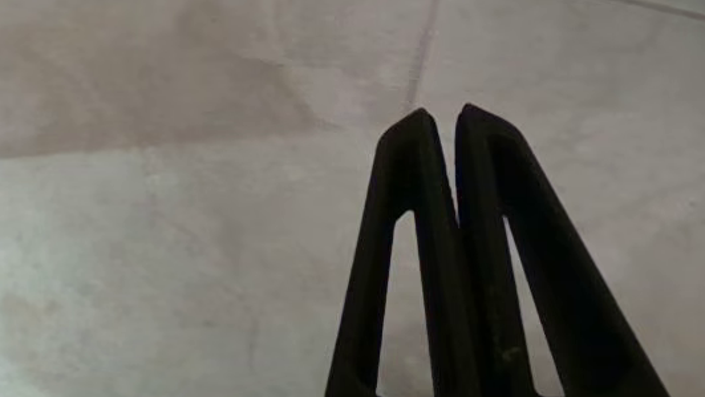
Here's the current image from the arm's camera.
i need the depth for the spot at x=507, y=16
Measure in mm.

448

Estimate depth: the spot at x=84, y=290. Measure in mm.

574

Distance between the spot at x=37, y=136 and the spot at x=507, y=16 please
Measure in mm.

288

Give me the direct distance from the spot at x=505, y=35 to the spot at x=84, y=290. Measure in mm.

321

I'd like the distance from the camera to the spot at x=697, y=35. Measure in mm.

439

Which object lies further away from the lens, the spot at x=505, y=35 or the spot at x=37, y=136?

spot at x=37, y=136

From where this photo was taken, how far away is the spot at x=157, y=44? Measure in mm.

482

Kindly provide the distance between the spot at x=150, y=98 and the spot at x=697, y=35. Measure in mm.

304

